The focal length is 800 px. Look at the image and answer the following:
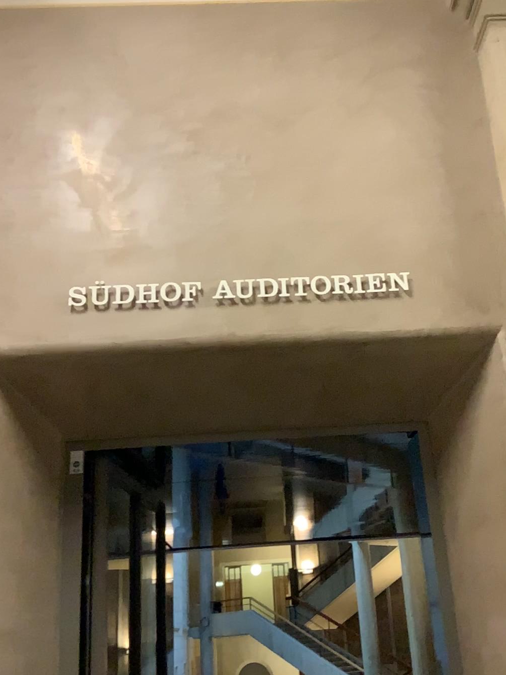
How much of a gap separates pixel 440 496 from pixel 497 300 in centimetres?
84

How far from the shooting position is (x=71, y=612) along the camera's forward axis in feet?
10.2

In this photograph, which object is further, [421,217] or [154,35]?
[154,35]

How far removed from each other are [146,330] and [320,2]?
1.61 metres

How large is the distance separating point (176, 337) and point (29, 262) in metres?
0.61

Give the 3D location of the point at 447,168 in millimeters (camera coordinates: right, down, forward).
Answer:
(749, -650, 3043)

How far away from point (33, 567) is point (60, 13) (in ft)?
7.15

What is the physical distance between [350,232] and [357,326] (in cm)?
37

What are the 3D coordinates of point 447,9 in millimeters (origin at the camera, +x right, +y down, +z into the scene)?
(810, -1360, 3276)

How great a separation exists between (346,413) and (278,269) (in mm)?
687

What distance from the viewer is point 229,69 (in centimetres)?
320

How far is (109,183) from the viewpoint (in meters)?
3.01

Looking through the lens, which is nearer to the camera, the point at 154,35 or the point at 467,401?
the point at 467,401

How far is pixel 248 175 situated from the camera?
119 inches

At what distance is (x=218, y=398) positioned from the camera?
121 inches

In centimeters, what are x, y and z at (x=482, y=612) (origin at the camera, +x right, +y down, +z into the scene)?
(81, 97, 283)

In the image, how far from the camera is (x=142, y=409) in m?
3.10

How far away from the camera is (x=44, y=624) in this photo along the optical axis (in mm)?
2953

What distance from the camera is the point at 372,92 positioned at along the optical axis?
3158 mm

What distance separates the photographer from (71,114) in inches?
123
